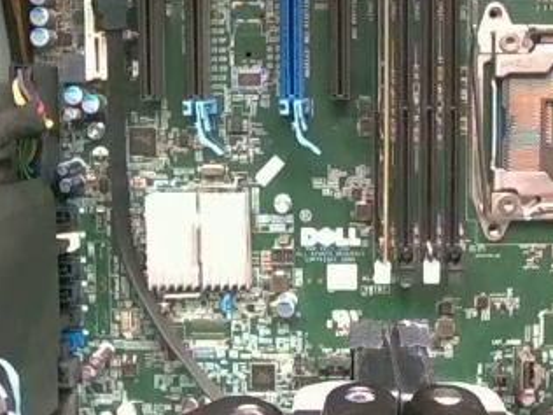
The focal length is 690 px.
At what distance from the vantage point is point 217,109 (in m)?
0.31

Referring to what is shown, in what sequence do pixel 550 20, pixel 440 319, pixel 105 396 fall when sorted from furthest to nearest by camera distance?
pixel 105 396
pixel 440 319
pixel 550 20

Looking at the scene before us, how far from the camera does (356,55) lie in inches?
11.66

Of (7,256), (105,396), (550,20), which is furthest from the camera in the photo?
(105,396)

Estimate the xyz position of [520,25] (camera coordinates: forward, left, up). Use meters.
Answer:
(0.284, -0.106, 0.079)

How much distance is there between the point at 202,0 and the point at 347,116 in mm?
80

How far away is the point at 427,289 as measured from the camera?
0.31 meters

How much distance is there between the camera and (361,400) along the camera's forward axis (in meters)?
0.11

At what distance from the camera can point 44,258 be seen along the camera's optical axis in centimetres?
29.0

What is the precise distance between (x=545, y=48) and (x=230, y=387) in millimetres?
207

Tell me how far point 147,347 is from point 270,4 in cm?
16.5

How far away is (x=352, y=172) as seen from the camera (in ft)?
1.00

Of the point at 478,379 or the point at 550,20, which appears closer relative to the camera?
the point at 550,20

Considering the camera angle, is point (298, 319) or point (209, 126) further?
point (298, 319)

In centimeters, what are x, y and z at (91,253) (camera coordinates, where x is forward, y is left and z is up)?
(32.6, 8.3, -2.0)

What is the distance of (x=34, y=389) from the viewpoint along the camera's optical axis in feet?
0.94

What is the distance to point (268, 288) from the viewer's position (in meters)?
0.32

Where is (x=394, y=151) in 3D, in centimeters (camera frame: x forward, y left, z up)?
(29.8, -5.2, 2.4)

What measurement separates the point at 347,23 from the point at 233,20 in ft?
0.17

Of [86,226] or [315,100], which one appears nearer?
[315,100]

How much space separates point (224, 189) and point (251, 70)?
5.4 centimetres

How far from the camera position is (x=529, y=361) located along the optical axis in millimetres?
308

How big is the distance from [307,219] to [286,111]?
51 millimetres
